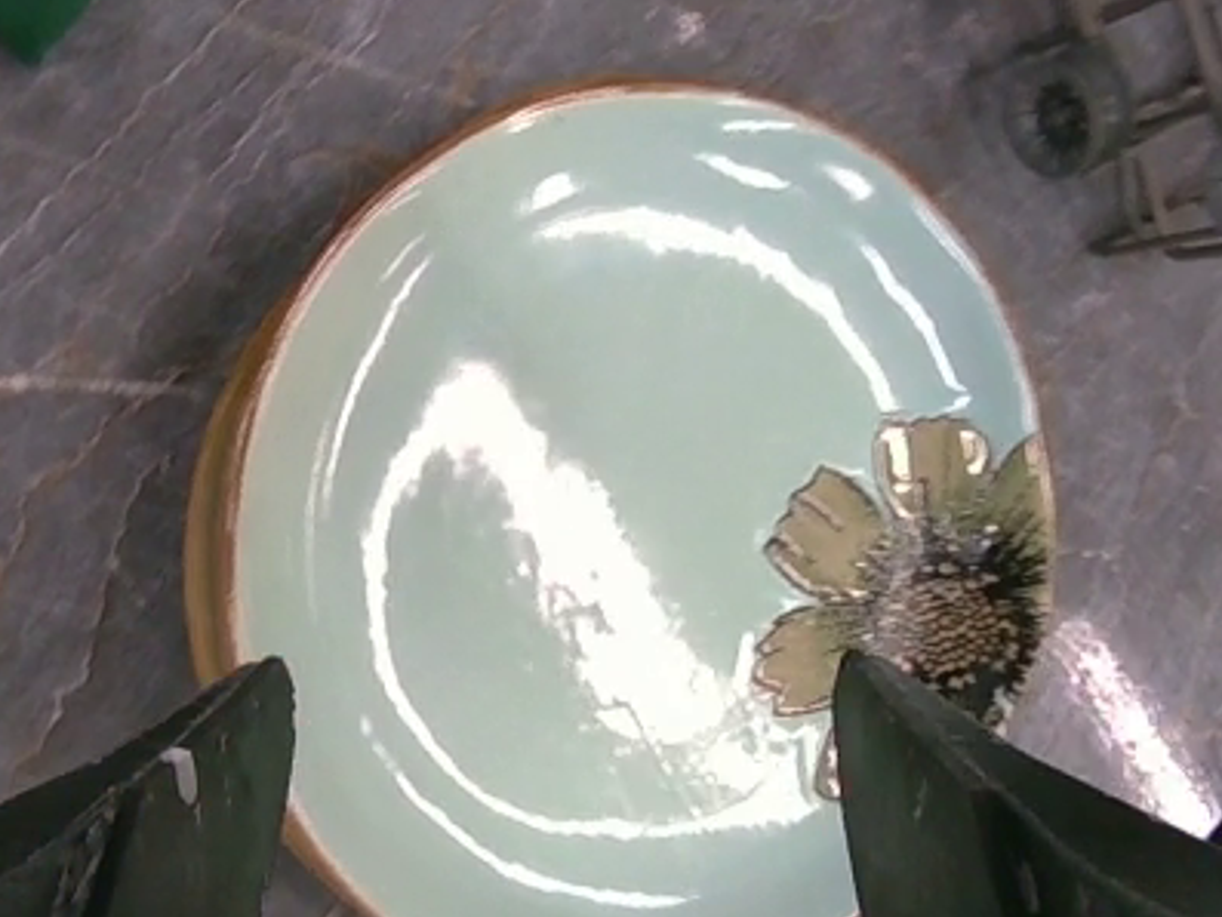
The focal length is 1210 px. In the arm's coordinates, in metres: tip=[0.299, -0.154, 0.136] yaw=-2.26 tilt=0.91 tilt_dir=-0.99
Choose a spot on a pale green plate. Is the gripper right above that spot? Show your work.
Pale green plate: pixel (512, 450)
Spot straight below the gripper: (385, 615)
Offset right in the image ≈ 0.028 m
Offset up in the image ≈ 0.034 m
Image right, in the arm's axes = (cos(yaw), sin(yaw)) = (cos(-2.26), sin(-2.26)) = (-0.636, -0.772)
Image up, in the arm's axes = (-sin(yaw), cos(yaw)) = (0.772, -0.636)
Move = offset right · image right + offset up · image up = 0.028 · (-0.636, -0.772) + 0.034 · (0.772, -0.636) = (0.008, -0.043) m
New position = tip + move = (0.299, -0.154) + (0.008, -0.043) = (0.307, -0.197) m
Length of the move = √(0.008² + (-0.043)²) = 0.044 m
Lined up (within 0.02 m)? 0.044 ≥ 0.02, so no
